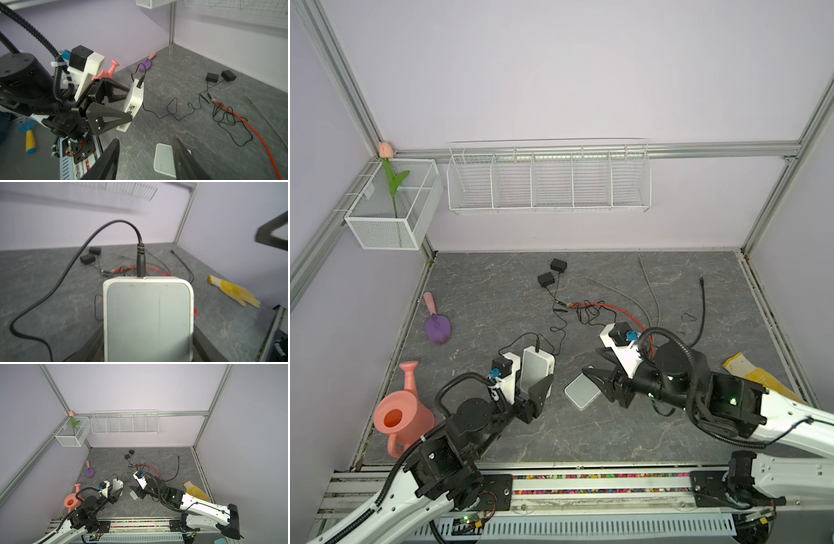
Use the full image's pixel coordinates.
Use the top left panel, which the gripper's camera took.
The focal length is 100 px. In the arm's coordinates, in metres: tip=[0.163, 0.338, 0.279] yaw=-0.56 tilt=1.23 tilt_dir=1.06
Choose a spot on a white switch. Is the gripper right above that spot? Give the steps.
White switch: at (134, 96)
Going straight down, the gripper lands at: (158, 174)
Error right in the image ≈ -0.024 m
Error up in the image ≈ 0.088 m
Image right, in the arm's axes = (cos(yaw), sin(yaw)) = (cos(-0.56), sin(-0.56)) = (0.847, -0.531)
Image up, in the arm's axes = (-sin(yaw), cos(yaw)) = (0.531, 0.847)
Move = error right · image right + error up · image up = -0.024 · (0.847, -0.531) + 0.088 · (0.531, 0.847) = (0.026, 0.087) m
Goal = tip + move = (0.163, 0.338) + (0.026, 0.087) = (0.189, 0.425) m
Distance to move = √(0.026² + 0.087²) = 0.091 m
Lined up (within 0.02 m)? 0.091 ≥ 0.02, so no
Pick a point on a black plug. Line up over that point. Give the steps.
Black plug: at (140, 82)
Going straight down, the gripper lands at: (158, 174)
Error right in the image ≈ -0.014 m
Error up in the image ≈ 0.124 m
Image right, in the arm's axes = (cos(yaw), sin(yaw)) = (cos(-0.56), sin(-0.56)) = (0.847, -0.531)
Image up, in the arm's axes = (-sin(yaw), cos(yaw)) = (0.531, 0.847)
Move = error right · image right + error up · image up = -0.014 · (0.847, -0.531) + 0.124 · (0.531, 0.847) = (0.054, 0.112) m
Goal = tip + move = (0.163, 0.338) + (0.054, 0.112) = (0.217, 0.450) m
Distance to move = √(0.054² + 0.112²) = 0.124 m
Lined up to begin with (within 0.02 m)? 0.124 ≥ 0.02, so no
